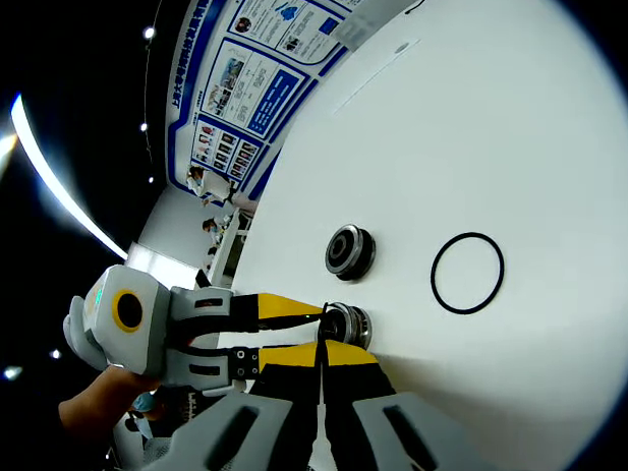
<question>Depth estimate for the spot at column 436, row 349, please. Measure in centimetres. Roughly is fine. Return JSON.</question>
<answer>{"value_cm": 9}</answer>
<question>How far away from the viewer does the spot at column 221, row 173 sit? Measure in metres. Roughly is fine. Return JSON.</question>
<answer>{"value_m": 3.37}</answer>
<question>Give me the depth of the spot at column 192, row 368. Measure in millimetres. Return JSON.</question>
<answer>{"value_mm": 112}</answer>
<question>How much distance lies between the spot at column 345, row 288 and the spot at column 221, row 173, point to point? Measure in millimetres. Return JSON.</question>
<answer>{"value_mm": 3757}</answer>
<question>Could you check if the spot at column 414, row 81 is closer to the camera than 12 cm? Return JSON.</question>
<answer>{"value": false}</answer>
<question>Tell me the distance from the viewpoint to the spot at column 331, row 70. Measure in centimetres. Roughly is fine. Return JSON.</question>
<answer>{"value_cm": 168}</answer>
